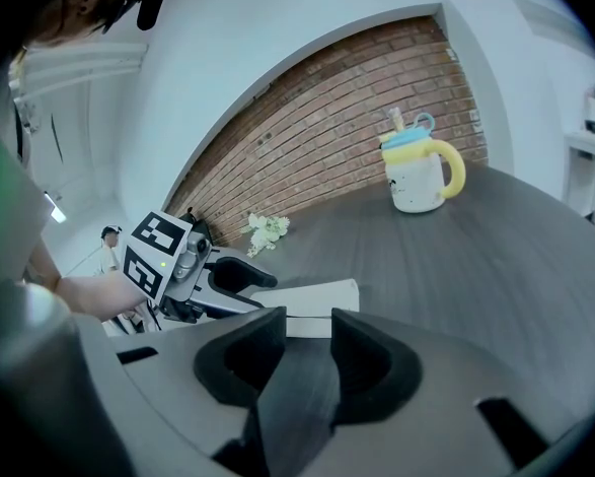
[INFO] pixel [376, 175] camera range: 659mm
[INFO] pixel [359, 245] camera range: 281mm
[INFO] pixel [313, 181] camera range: 808mm
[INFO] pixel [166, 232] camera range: 149mm
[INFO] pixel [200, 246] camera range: 182mm
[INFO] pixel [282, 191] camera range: 918mm
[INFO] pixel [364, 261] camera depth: 237mm
